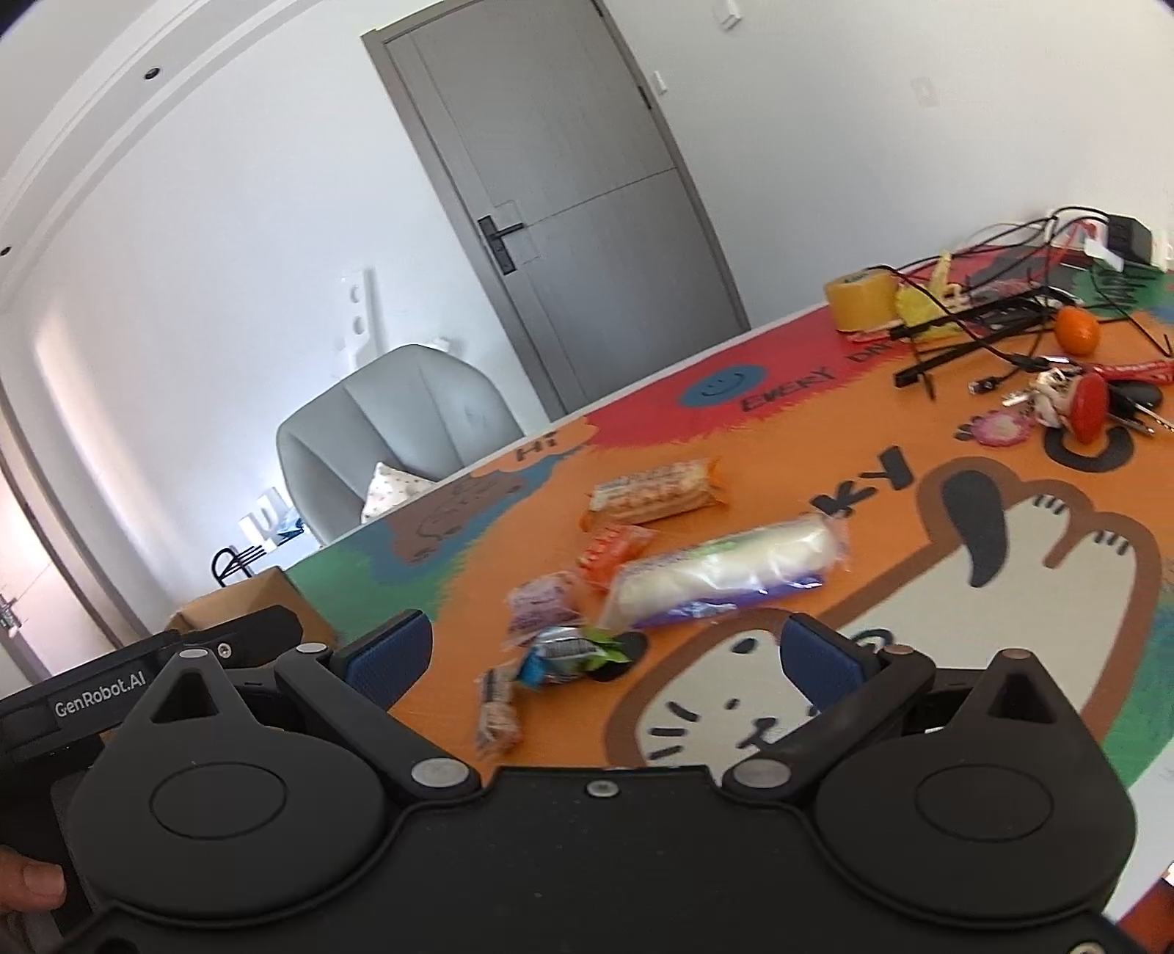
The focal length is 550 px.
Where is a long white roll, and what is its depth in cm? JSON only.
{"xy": [726, 569], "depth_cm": 26.6}
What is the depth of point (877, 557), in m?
0.26
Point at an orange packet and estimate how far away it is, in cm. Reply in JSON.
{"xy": [613, 547], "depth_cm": 34.2}
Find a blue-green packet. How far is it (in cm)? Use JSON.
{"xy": [569, 649], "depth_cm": 27.0}
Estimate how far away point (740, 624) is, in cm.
26.8
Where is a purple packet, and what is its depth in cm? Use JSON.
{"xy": [539, 605], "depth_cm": 30.8}
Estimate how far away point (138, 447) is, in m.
1.86
